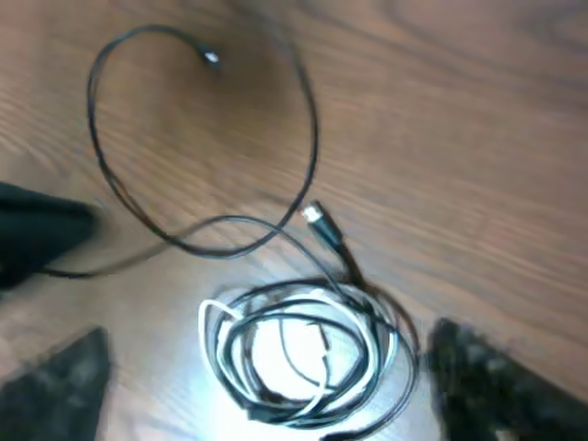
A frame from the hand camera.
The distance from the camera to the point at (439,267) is 0.31m.
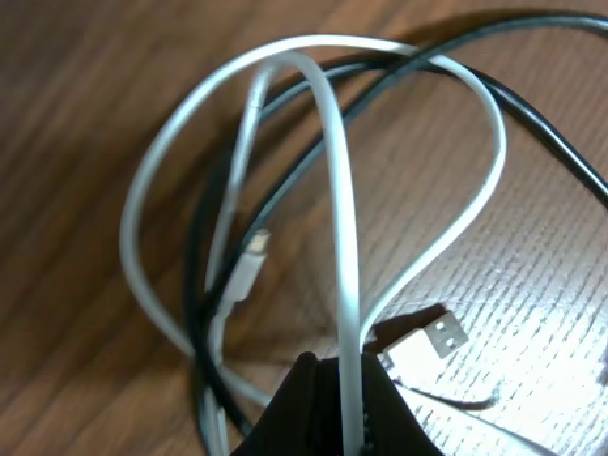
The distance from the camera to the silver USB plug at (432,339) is 0.13m.
